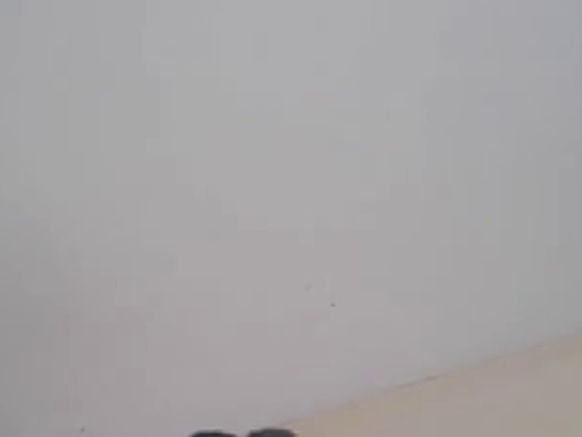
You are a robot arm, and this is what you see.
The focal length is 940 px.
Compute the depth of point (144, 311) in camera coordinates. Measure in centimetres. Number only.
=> 64.3
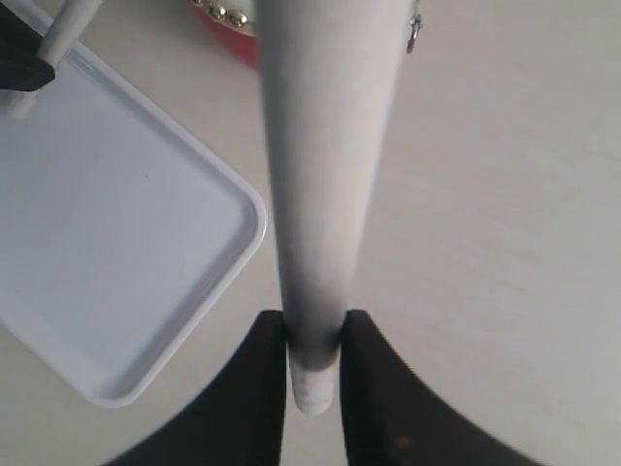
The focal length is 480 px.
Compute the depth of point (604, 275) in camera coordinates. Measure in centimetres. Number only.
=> 29.4
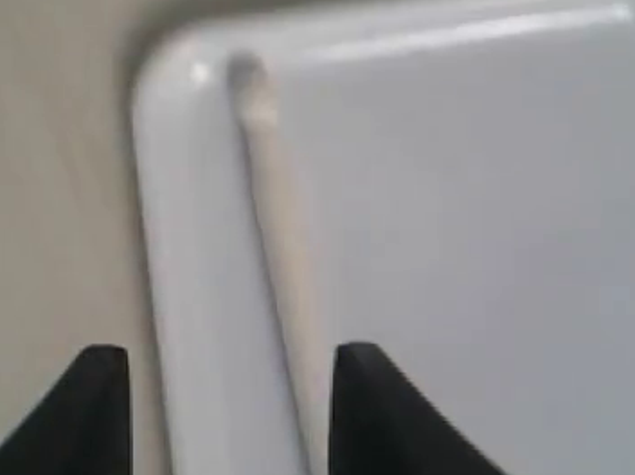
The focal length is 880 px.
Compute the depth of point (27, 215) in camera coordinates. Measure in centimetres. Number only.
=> 30.4
